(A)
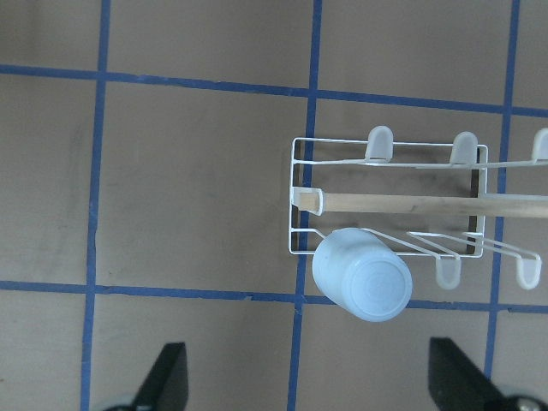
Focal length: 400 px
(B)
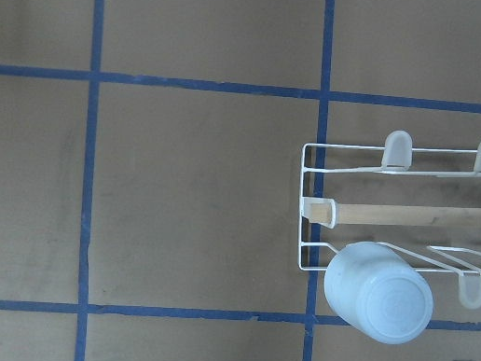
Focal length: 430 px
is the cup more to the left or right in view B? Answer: right
